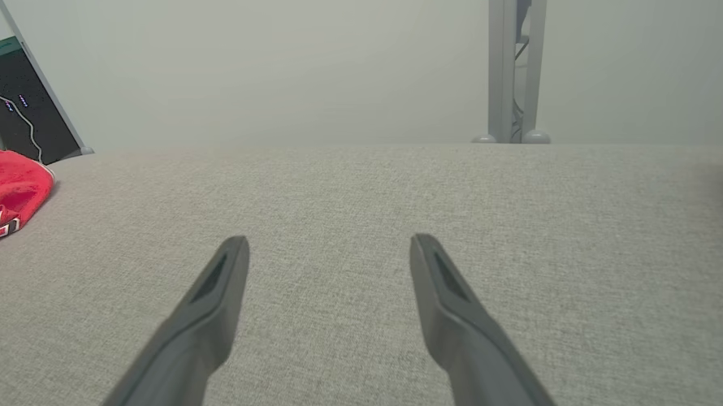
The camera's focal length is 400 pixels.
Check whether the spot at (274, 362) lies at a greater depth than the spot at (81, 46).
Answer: No
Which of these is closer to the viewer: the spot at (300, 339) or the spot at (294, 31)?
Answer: The spot at (300, 339)
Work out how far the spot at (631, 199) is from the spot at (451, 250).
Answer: 0.119 metres
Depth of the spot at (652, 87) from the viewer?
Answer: 0.555 metres
